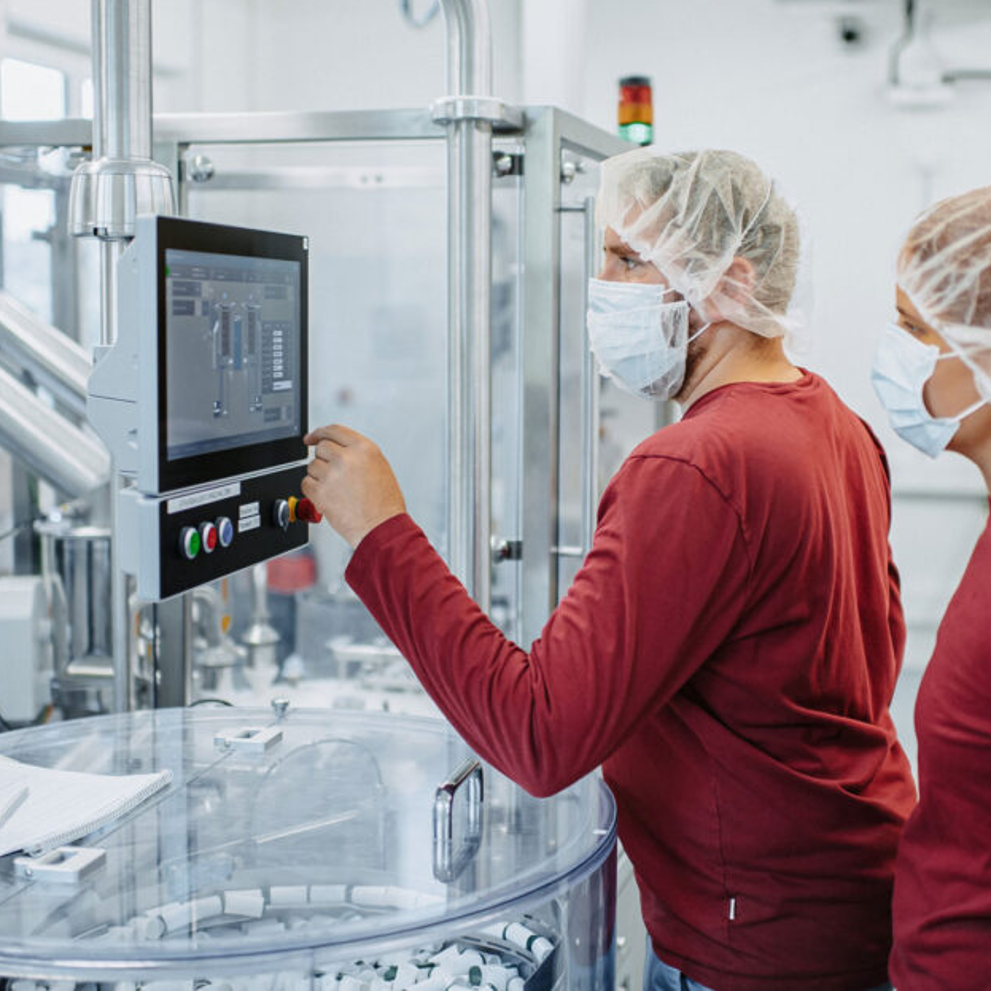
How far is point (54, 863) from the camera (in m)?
1.15
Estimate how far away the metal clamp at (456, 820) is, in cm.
125.7
